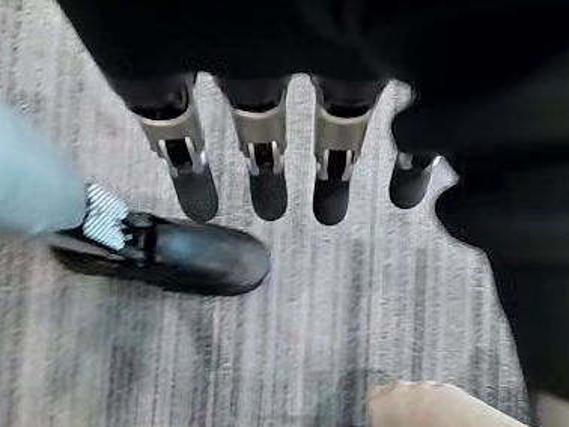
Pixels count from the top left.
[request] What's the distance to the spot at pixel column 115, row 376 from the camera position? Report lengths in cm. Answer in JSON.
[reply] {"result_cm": 42.3}
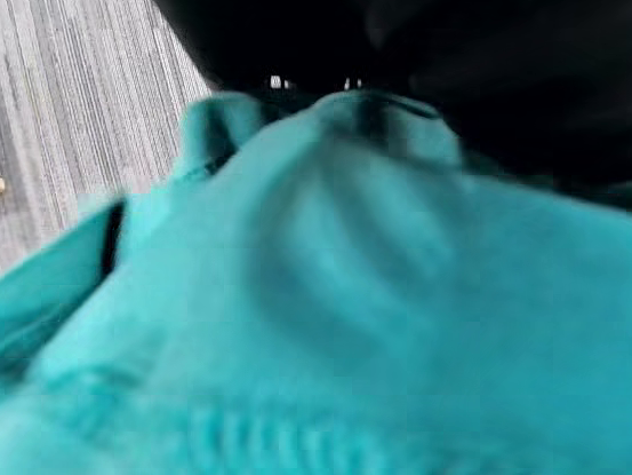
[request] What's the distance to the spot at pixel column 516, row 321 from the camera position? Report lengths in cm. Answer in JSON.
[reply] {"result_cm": 5.9}
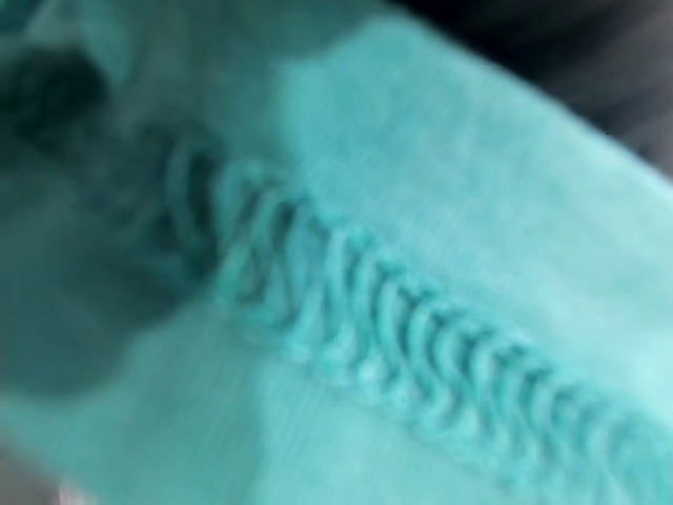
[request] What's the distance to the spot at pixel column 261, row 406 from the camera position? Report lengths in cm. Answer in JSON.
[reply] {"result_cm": 10.5}
